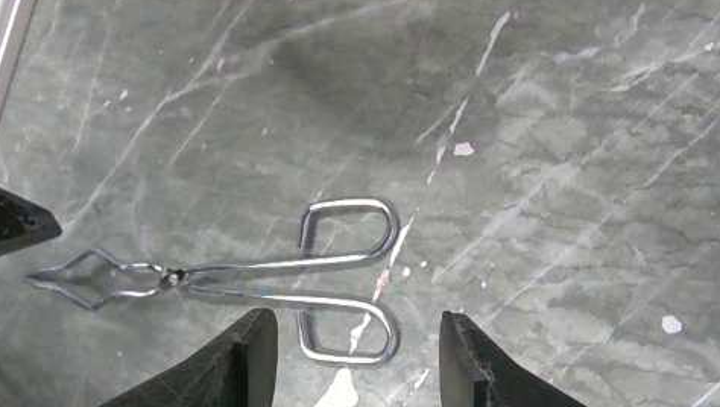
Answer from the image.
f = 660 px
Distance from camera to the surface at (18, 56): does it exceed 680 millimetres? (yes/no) No
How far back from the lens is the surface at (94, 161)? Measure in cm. 38.8 centimetres
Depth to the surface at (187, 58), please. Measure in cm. 36.8 centimetres
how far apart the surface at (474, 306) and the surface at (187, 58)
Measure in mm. 208 millimetres
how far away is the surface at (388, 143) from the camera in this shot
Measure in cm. 31.0 centimetres
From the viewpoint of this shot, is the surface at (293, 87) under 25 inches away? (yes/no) Yes
